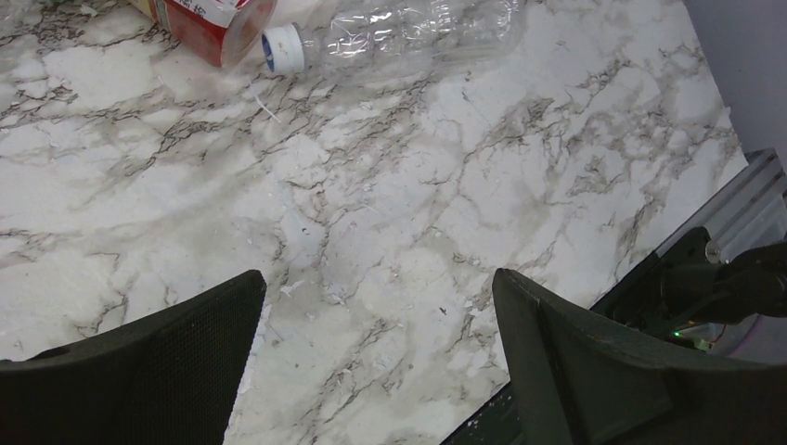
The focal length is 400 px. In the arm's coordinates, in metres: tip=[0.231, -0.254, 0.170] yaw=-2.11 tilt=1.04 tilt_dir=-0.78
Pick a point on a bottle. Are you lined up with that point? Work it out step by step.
Bottle: at (392, 39)
Going straight down, the gripper lands at: (299, 275)
Gap right in the picture: about 0.071 m
Gap up in the picture: about 0.202 m
Picture right, in the arm's axes = (cos(yaw), sin(yaw)) = (cos(-2.11), sin(-2.11)) = (-0.513, -0.858)
Picture up, in the arm's axes = (-sin(yaw), cos(yaw)) = (0.858, -0.513)
Move = gap right * picture right + gap up * picture up = 0.071 * (-0.513, -0.858) + 0.202 * (0.858, -0.513) = (0.137, -0.165) m
Goal = tip + move = (0.231, -0.254) + (0.137, -0.165) = (0.368, -0.419) m
Length of the move = sqrt(0.137^2 + (-0.165)^2) = 0.214 m
Lined up (within 0.02 m)? 0.214 >= 0.02, so no
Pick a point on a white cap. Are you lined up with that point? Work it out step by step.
White cap: at (282, 46)
Going straight down, the gripper lands at: (299, 275)
Gap right in the picture: about -0.024 m
Gap up in the picture: about 0.150 m
Picture right, in the arm's axes = (cos(yaw), sin(yaw)) = (cos(-2.11), sin(-2.11)) = (-0.513, -0.858)
Picture up, in the arm's axes = (-sin(yaw), cos(yaw)) = (0.858, -0.513)
Move = gap right * picture right + gap up * picture up = -0.024 * (-0.513, -0.858) + 0.150 * (0.858, -0.513) = (0.141, -0.056) m
Goal = tip + move = (0.231, -0.254) + (0.141, -0.056) = (0.372, -0.310) m
Length of the move = sqrt(0.141^2 + (-0.056)^2) = 0.152 m
Lined up (within 0.02 m)? 0.152 >= 0.02, so no
